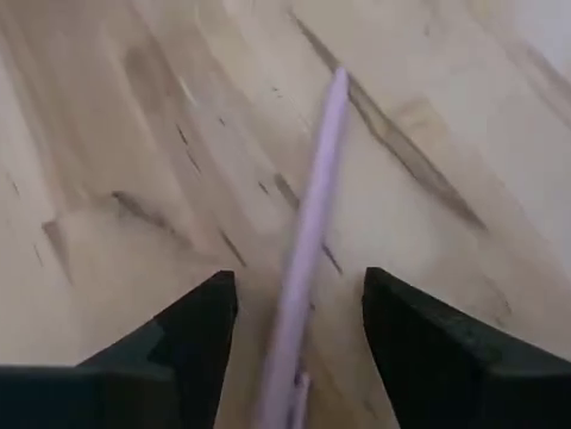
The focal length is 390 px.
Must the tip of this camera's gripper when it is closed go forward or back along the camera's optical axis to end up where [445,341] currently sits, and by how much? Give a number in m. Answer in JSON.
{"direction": "back", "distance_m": 0.042}

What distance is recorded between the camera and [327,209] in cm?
11.5

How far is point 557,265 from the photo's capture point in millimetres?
114

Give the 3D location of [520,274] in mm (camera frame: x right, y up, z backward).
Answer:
(66, -17, -112)

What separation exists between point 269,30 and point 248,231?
0.07 metres

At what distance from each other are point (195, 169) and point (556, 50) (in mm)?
129

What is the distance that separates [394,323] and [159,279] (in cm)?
6.2

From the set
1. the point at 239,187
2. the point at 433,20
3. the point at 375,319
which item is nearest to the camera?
the point at 375,319

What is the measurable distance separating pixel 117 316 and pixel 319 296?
0.06 m

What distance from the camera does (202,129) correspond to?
121 millimetres

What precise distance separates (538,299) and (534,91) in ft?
0.23

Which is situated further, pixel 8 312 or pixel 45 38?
pixel 45 38

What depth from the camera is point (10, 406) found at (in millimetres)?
34

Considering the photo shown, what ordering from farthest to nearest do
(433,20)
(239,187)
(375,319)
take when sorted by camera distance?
(433,20) → (239,187) → (375,319)

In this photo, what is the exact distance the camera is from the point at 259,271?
0.354 ft

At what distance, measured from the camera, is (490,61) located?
0.14 metres

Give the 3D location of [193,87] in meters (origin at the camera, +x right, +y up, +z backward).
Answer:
(-0.031, 0.042, -0.126)

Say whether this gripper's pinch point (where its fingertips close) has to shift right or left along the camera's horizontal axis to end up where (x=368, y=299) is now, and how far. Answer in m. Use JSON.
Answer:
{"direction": "right", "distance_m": 0.018}

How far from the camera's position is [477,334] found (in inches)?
2.73

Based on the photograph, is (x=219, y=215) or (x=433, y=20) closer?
(x=219, y=215)

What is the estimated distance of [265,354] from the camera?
0.10 meters

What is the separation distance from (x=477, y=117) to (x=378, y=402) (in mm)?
92

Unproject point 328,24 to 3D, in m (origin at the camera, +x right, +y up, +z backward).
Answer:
(0.015, 0.067, -0.137)

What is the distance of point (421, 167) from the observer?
121 mm

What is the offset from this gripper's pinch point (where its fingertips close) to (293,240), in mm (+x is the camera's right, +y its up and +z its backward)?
(-1, 12, -2)

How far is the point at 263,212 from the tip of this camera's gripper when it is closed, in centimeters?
2.3
